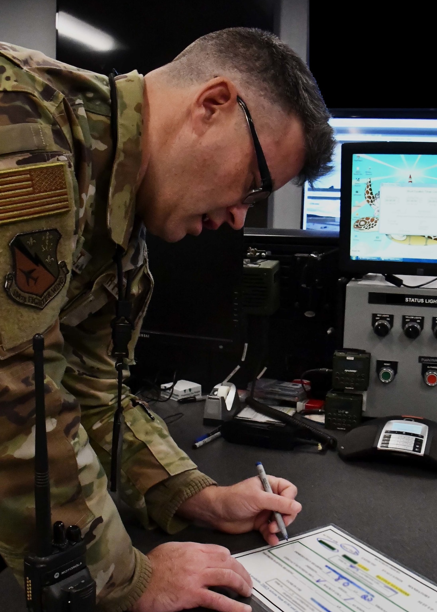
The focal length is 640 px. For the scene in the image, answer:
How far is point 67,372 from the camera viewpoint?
1080 mm

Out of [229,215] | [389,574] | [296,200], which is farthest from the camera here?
[296,200]

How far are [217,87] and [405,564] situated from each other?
2.37 feet

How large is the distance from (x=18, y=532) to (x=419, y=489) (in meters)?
0.74

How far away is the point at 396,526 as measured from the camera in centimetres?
101

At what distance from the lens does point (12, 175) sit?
0.67 m

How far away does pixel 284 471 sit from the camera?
4.01 feet

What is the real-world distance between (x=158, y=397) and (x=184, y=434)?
263mm

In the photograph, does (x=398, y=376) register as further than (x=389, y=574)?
Yes

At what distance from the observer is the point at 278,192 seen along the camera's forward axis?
4259mm

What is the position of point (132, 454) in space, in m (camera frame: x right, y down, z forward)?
(-0.15, 0.25, 1.09)

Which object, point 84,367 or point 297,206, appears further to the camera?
point 297,206

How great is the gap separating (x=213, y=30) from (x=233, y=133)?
3508mm

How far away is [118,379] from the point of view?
104 centimetres

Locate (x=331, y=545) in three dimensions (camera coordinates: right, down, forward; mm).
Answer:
(170, 359, 944)

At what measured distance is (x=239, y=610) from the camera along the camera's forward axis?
774mm

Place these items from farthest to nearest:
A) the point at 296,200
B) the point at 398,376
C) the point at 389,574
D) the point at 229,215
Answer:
the point at 296,200, the point at 398,376, the point at 229,215, the point at 389,574

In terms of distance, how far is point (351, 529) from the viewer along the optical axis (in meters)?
1.00

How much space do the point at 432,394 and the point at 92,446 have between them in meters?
0.78

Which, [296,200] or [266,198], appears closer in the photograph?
[266,198]

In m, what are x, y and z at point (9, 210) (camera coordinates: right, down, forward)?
(-0.22, -0.10, 0.67)

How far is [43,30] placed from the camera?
4815mm

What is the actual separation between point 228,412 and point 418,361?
0.45 m
